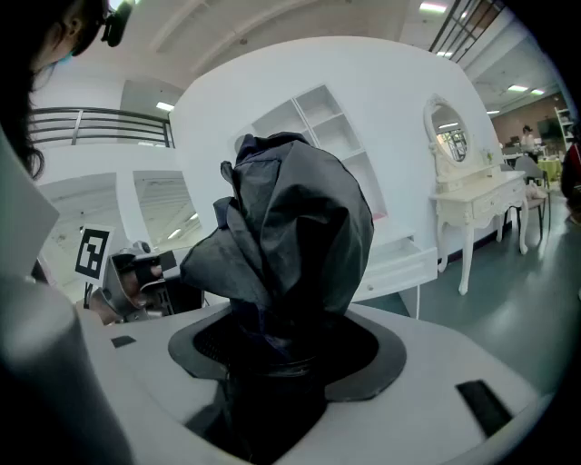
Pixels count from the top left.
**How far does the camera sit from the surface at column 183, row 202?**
roughly 280.1 centimeters

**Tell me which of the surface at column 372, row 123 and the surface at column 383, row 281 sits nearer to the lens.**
the surface at column 383, row 281

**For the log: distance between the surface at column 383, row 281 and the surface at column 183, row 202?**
roughly 385.8 centimeters

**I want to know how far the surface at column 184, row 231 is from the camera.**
roughly 426.5 centimeters

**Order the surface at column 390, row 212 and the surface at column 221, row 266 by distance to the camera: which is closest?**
the surface at column 221, row 266

